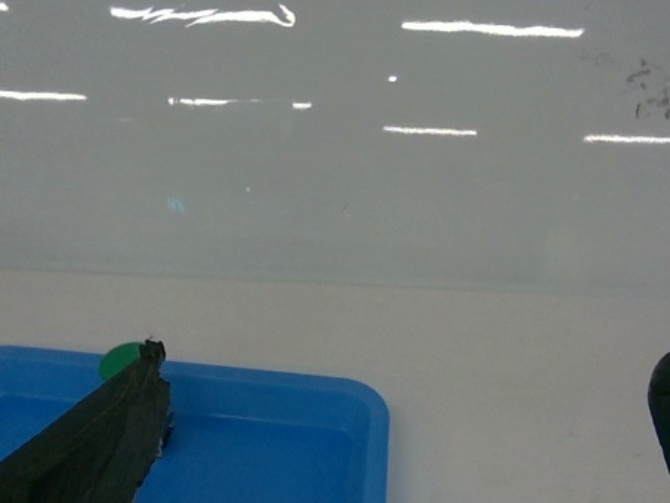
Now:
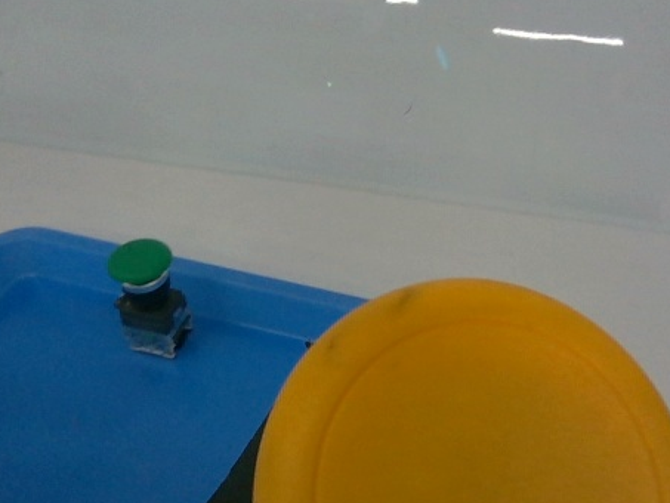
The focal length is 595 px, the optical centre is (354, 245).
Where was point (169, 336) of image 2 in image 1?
[158, 435]
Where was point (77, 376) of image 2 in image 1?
hidden
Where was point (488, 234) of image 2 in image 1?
[428, 310]
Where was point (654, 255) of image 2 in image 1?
[568, 313]
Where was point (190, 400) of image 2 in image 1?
[185, 493]
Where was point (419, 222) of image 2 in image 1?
[366, 306]
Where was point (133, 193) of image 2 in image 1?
[89, 304]
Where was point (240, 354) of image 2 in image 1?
[225, 444]
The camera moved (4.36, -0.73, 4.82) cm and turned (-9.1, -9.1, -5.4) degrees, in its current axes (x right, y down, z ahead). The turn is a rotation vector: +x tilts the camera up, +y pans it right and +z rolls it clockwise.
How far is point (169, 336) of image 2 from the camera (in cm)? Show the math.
Match in image 1: (158, 435)
Lens distortion: small
Without the rotation = (158, 435) rotated by (9.1, 9.1, 5.4) degrees = (252, 316)
Shift in x = 252 - 169 = 83 px
Pixels from centre = 252 - 354 = -102 px
Depth = (focal length × move right - pixels from centre × move ahead) / shift = (595 × 4.36 - (-102) × 4.82) / 83 = (2594.2 - (-491.64)) / 83 = 3085.84 / 83 = 37.2 cm
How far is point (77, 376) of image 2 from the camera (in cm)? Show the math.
Match in image 1: hidden, so can't triangulate
Depth by eye ≈ 37.6 cm
